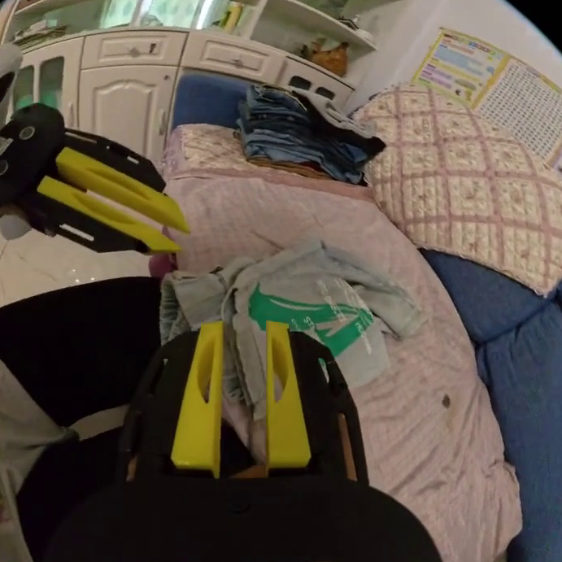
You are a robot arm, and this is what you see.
The distance from the camera to the spot at (71, 311) comes out to 34 cm.
Checking the spot at (307, 197) against the spot at (231, 196), the farther from the camera turns out to be the spot at (307, 197).
The spot at (362, 222) appears at a camera distance of 100 cm.
The z-distance from the camera to the spot at (119, 306) is 40 cm.
